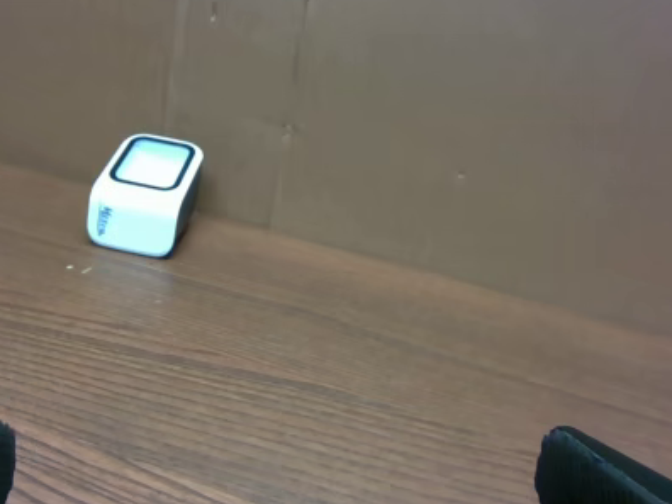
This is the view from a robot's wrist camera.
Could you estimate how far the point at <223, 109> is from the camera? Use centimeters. 61.9 cm
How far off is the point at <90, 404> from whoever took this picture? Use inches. 13.3 in
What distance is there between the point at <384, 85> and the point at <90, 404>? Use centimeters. 41.9 cm
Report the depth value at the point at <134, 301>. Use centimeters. 45.6 cm
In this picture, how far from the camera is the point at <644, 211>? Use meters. 0.585 m
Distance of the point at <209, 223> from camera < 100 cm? yes
